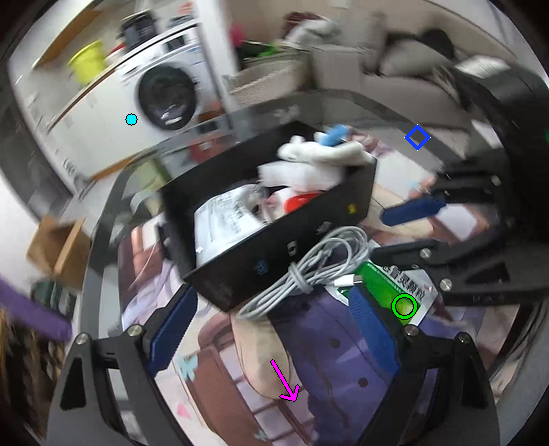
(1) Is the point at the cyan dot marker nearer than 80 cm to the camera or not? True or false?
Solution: false
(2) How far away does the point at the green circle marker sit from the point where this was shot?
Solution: ~14.2 cm
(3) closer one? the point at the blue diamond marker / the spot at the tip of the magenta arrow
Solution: the spot at the tip of the magenta arrow
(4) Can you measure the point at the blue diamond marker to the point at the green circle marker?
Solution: ~33.5 cm
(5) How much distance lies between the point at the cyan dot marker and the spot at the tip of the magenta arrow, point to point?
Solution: ~177.6 cm
